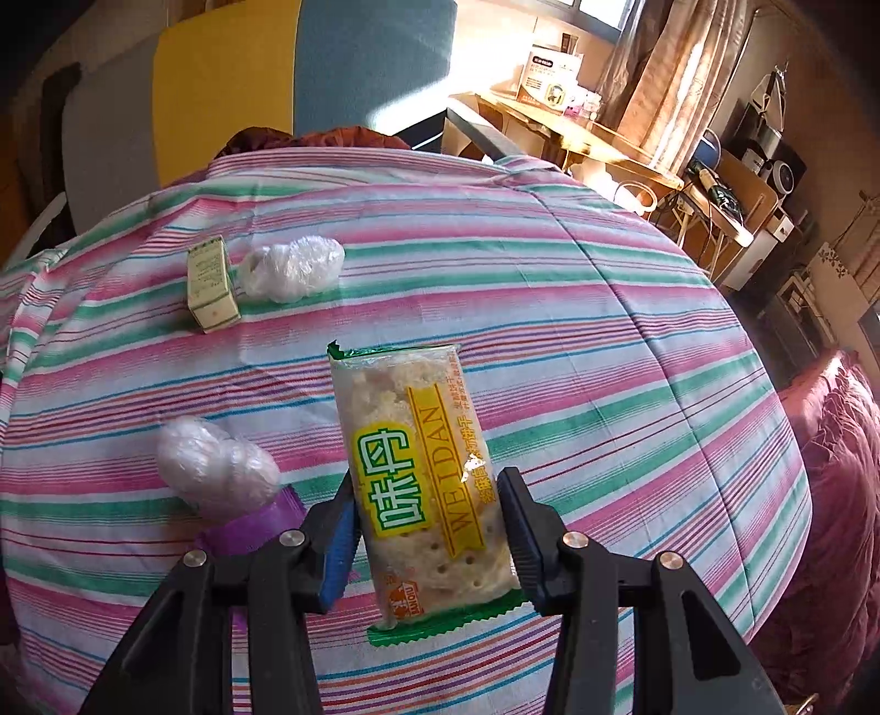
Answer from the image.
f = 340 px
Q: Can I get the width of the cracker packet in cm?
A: about 4.5 cm
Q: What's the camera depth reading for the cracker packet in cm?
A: about 9.9 cm
